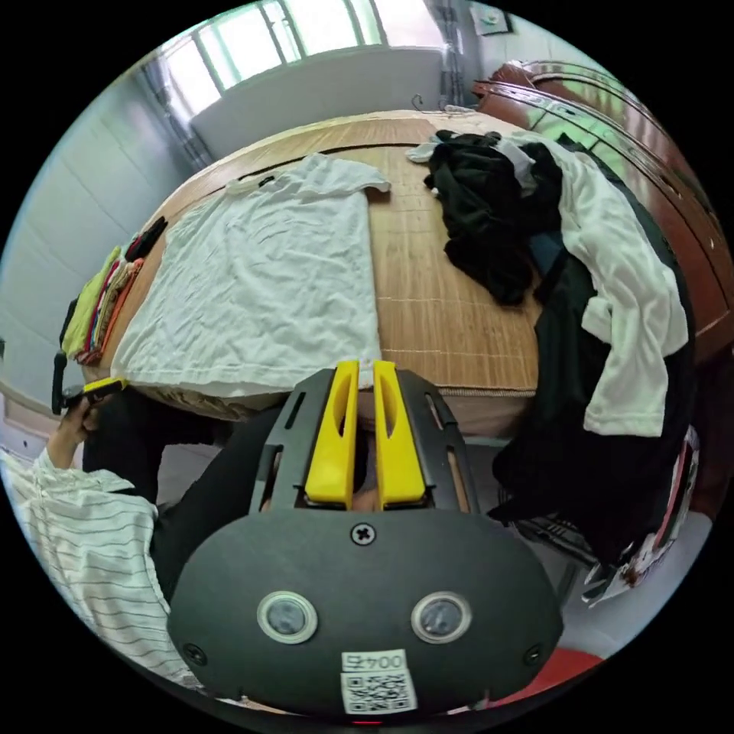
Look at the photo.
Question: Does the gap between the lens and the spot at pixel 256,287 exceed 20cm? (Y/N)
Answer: Y.

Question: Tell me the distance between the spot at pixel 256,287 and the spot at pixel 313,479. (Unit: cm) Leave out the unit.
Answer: 36.5

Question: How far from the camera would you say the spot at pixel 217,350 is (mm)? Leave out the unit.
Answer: 297

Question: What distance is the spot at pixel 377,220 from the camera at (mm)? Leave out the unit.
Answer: 351

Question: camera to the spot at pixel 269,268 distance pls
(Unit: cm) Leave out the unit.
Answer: 33.5

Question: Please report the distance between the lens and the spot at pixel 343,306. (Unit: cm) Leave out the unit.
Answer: 28.5

